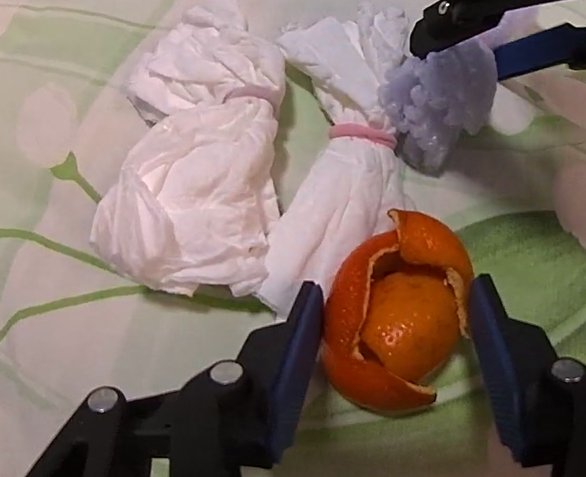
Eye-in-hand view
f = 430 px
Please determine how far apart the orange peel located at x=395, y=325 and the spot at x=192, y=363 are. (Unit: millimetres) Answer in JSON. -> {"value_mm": 69}
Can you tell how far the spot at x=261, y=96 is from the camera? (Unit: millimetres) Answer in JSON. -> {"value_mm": 158}
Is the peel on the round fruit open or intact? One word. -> Open
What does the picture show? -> Black gripper jaws are on either side of a partly peeled orange fruit, with white tissue-like bundles tied with pink bands and a crumpled pale purple item behind it.
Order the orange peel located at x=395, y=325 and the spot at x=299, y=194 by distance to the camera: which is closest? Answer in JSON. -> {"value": "orange peel located at x=395, y=325"}
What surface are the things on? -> A pale, green-patterned floral covering
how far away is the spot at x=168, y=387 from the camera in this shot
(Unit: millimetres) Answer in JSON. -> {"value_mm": 135}
